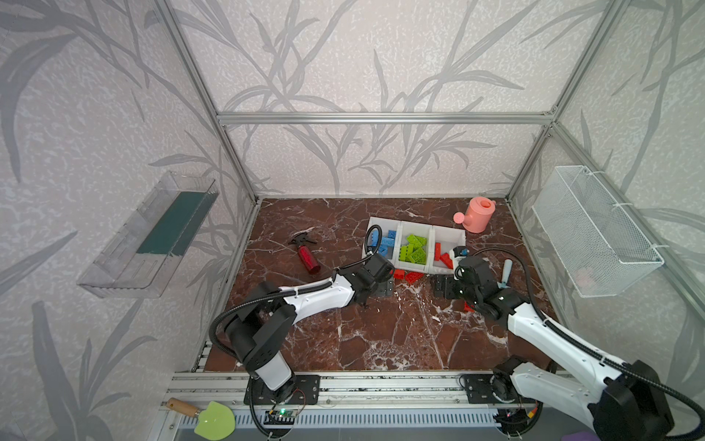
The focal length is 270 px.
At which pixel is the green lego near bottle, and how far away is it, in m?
(403, 249), 1.017 m
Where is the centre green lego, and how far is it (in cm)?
(419, 256), 98.2 cm
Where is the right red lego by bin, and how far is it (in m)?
(411, 278), 0.953 m
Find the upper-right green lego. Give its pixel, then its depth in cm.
(412, 239), 105.8 cm
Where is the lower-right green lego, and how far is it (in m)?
(410, 257), 0.968 m
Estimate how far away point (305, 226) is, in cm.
113.0
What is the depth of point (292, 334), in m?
0.849
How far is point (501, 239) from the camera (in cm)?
108.0
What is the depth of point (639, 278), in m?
0.651
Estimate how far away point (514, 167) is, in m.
1.161
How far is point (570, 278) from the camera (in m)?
0.759
